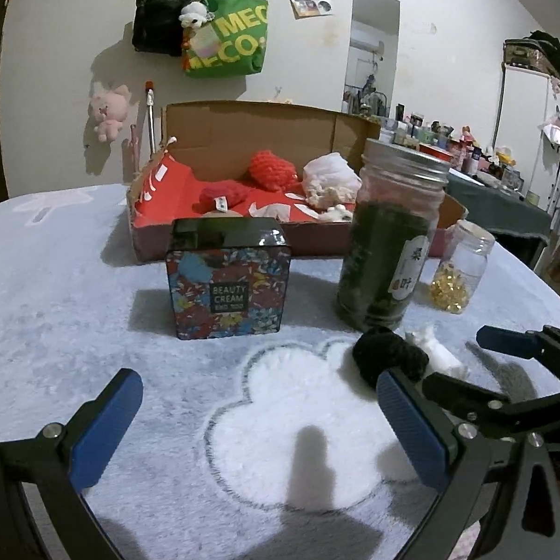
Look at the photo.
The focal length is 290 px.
Operator: Width of the Beauty Cream tin at (228,283) greater than 15 centimetres?
Robot: No.
Operator: Could you figure out which of the cardboard box at (258,124) and the Beauty Cream tin at (228,283) is farther away?
Robot: cardboard box
Operator: If you stretched a string from the fluffy pale-blue table cover at (26,292) straight to the cardboard box at (258,124), how long would it be? Measure in cm. Digits only.
Robot: 40.2
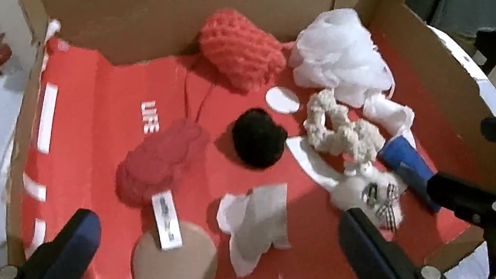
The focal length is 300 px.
Operator: If you stretched a string from the small tag at (167,222) straight to the black ball at (259,138), how long would it be? Measure in cm. Digits only.
Robot: 8.2
